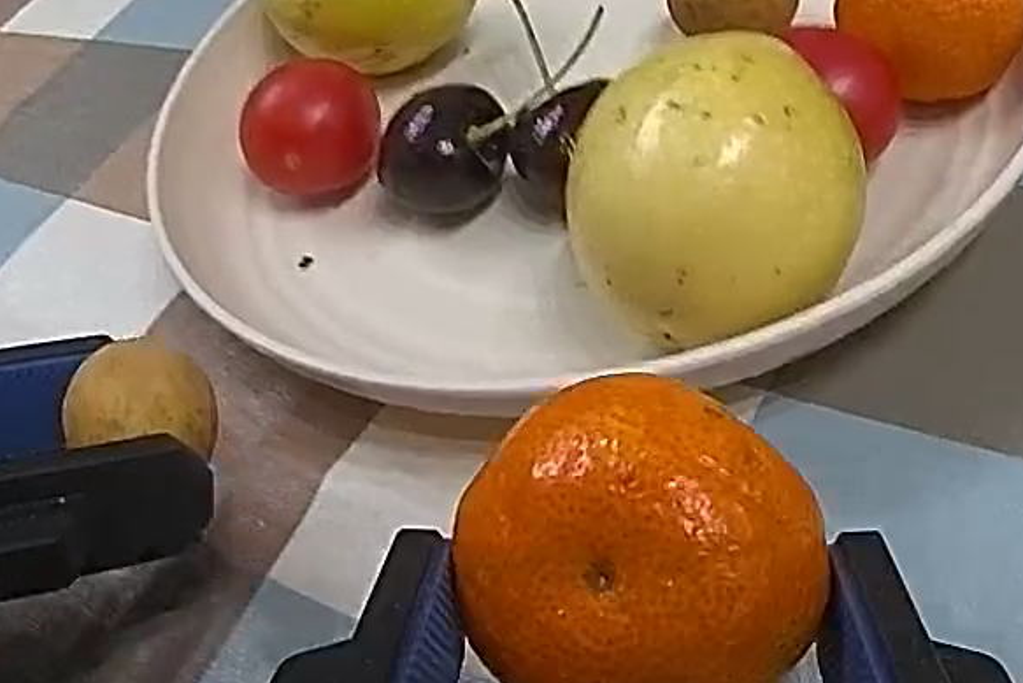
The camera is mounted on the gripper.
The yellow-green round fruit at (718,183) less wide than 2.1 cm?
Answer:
no
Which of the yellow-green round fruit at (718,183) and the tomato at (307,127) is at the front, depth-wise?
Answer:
the yellow-green round fruit
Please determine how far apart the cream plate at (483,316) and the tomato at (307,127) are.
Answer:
5.7 cm
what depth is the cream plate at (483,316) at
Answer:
19.6 cm
